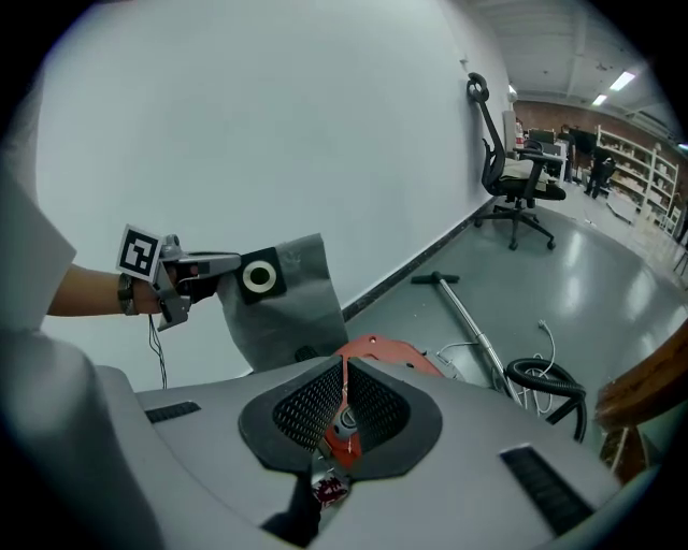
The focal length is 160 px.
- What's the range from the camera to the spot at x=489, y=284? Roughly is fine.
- The spot at x=489, y=284 sits about 71 cm away.
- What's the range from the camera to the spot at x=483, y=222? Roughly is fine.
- The spot at x=483, y=222 sits about 113 cm away.
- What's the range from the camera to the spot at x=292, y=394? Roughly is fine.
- The spot at x=292, y=394 sits about 6 cm away.
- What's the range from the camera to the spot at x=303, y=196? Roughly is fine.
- The spot at x=303, y=196 sits about 48 cm away.
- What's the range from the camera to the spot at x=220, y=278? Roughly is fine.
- The spot at x=220, y=278 sits about 25 cm away.
